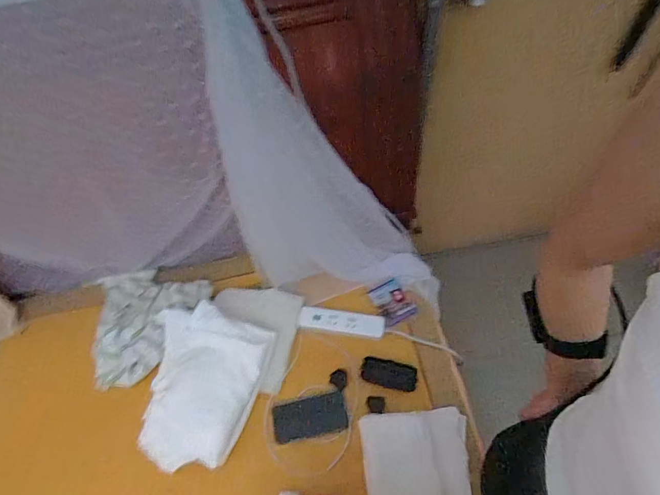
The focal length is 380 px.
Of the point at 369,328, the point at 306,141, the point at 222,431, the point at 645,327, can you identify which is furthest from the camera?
the point at 369,328

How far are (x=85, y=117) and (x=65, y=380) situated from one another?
28.77 inches

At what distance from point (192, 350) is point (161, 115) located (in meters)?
0.488

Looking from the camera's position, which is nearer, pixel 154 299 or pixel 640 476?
pixel 640 476

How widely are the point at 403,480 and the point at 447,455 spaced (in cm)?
8.9

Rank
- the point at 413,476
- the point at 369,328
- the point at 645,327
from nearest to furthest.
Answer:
the point at 645,327, the point at 413,476, the point at 369,328

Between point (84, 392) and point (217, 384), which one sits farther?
point (84, 392)

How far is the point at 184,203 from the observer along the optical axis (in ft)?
2.045

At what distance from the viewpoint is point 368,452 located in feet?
2.233

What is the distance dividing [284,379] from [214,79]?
1.927 ft

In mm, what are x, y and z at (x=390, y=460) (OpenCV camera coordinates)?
(104, 368, 674)

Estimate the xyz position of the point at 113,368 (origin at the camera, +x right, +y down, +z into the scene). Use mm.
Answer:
(-462, 257, 810)

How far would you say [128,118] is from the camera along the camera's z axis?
1.496 ft

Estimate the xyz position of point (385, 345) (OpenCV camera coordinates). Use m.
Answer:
(0.114, 0.203, 0.800)

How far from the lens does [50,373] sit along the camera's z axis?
2.958ft

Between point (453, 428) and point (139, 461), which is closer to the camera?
point (453, 428)

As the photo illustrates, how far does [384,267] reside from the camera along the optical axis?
33.60 inches

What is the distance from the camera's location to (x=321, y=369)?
0.786m

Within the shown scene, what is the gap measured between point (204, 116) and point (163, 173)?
114 mm

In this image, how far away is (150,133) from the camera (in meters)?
0.484

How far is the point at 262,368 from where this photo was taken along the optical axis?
78.4 cm

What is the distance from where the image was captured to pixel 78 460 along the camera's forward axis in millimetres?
785

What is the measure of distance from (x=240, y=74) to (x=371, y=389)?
0.621 metres
